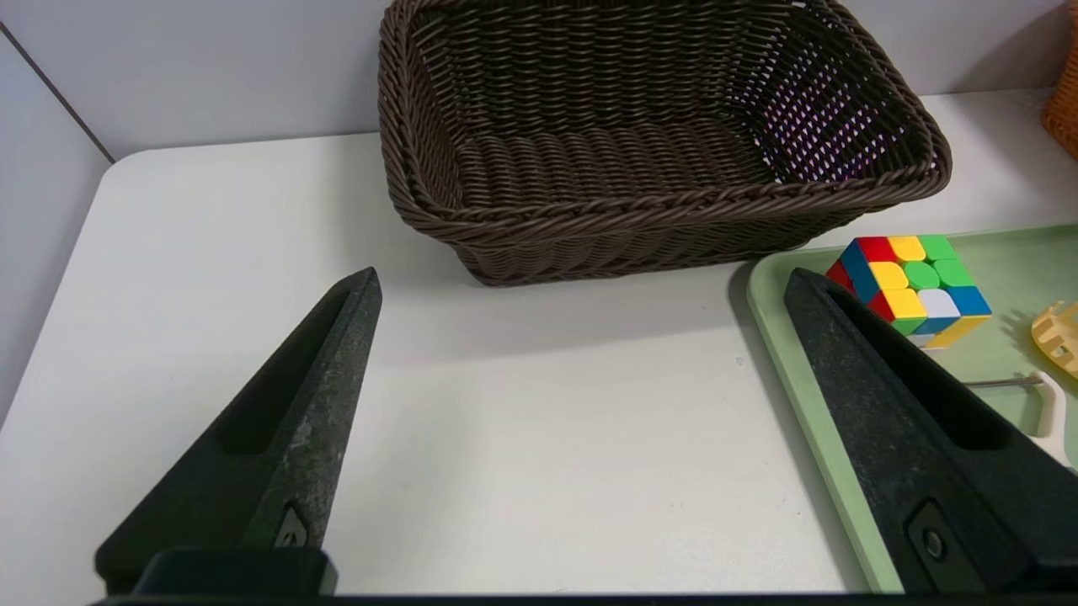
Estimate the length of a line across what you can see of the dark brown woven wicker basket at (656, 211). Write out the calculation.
Actual span ~ 29.8 cm
Edge pixels: (381, 143), (947, 143)
Span in the image = 947 - 381 = 566 px
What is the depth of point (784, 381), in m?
0.309
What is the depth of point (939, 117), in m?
0.461
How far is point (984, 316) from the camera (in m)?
0.281
